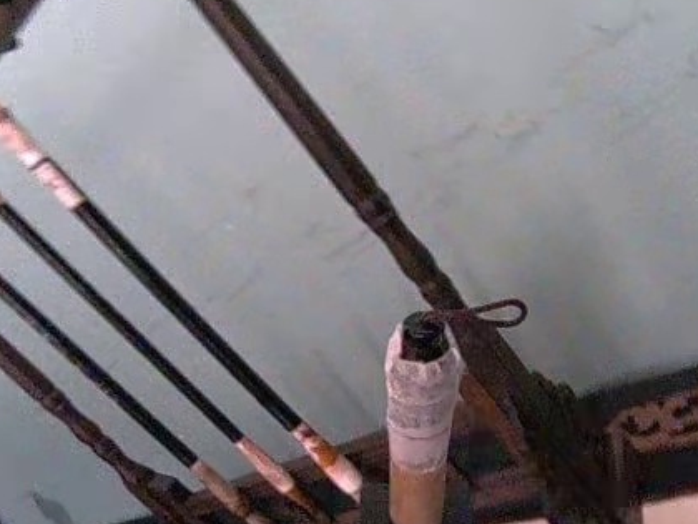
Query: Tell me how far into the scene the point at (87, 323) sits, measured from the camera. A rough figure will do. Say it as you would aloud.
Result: Fifty-five centimetres
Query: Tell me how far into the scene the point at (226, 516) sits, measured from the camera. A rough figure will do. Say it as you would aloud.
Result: Forty-one centimetres
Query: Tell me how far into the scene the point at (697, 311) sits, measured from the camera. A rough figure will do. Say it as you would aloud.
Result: Thirty-four centimetres
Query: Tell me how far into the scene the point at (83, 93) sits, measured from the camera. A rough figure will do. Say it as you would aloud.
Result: Forty-one centimetres
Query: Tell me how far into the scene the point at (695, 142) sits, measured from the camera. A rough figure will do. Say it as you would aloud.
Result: Twenty-nine centimetres
